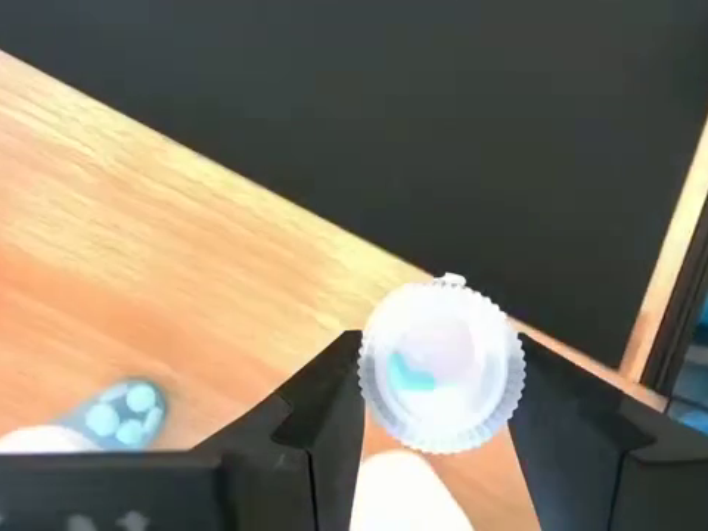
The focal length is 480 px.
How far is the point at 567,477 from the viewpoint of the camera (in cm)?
7.0

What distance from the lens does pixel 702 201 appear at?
0.235 meters

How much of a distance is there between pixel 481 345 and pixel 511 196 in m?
0.154

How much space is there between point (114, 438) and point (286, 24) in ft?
0.568

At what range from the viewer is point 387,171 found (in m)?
0.215

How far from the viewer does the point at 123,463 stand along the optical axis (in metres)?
0.036

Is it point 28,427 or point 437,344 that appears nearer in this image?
point 437,344

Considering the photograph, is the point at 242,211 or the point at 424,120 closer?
the point at 242,211

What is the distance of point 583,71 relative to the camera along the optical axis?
22.7 cm

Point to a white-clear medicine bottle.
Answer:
(441, 366)

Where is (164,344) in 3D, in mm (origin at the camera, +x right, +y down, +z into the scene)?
(-61, 26, 160)

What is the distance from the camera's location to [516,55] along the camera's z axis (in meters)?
0.222

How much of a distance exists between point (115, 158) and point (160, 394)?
7.7 centimetres

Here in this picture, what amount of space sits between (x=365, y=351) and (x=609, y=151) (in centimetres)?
20.1

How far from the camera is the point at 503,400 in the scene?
86 mm

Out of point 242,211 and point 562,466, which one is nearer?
point 562,466

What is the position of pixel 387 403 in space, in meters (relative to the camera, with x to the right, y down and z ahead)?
(0.006, 0.026, 0.088)

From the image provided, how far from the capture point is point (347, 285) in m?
0.168
